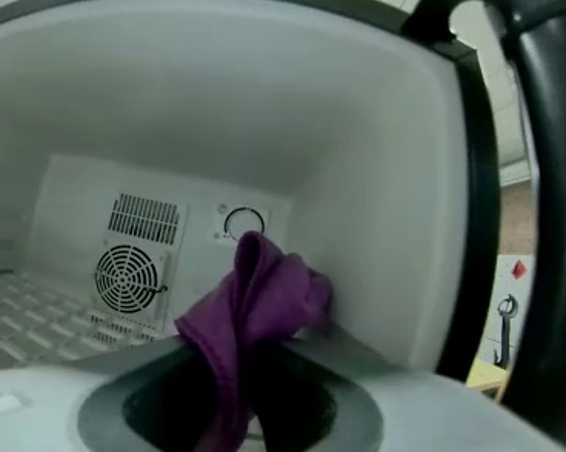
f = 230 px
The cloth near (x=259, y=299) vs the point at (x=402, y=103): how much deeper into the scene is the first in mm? 20 mm
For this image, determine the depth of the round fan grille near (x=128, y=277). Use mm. 224 mm
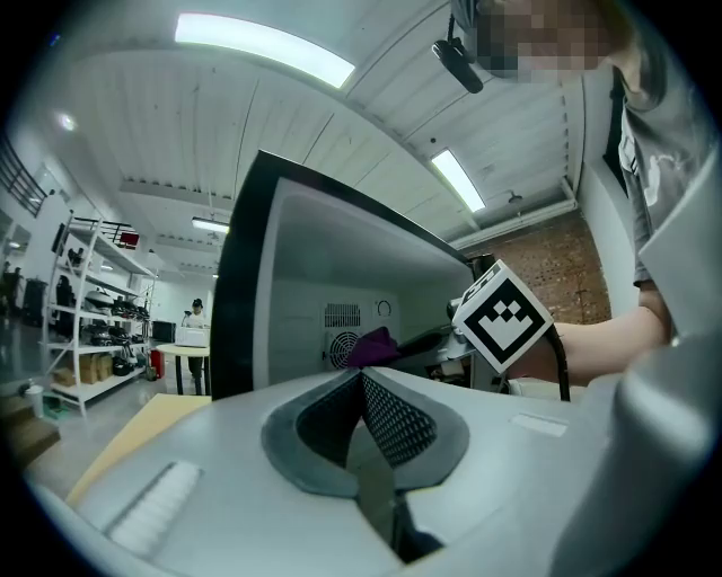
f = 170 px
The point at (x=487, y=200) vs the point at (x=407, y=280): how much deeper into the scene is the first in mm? 1773 mm
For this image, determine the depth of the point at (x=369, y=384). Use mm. 91 mm
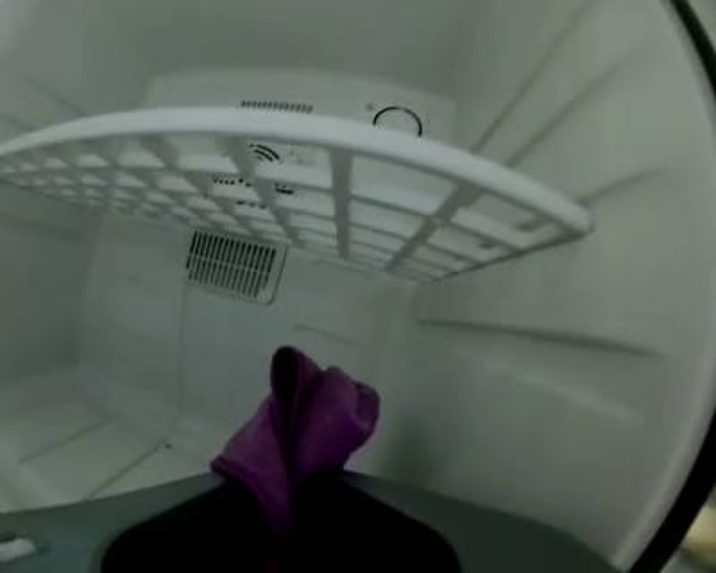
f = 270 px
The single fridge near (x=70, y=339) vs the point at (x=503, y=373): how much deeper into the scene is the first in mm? 95 mm
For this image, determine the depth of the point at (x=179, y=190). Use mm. 122 mm
